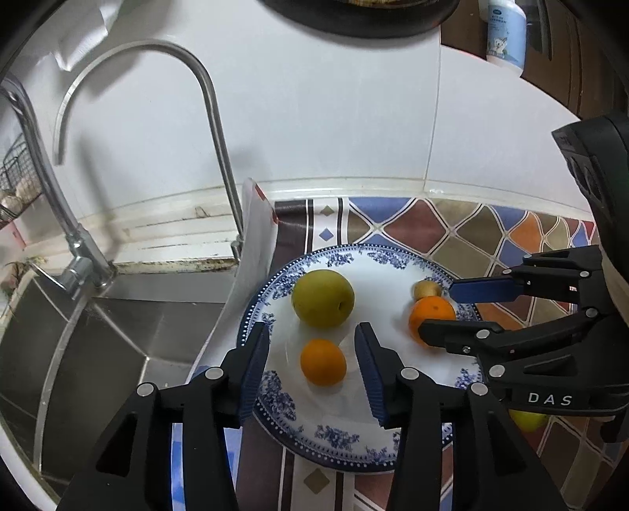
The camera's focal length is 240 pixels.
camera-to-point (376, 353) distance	9 centimeters
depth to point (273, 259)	26 centimeters
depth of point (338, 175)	28 centimeters
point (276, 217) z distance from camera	29 centimeters
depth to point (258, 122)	23 centimeters
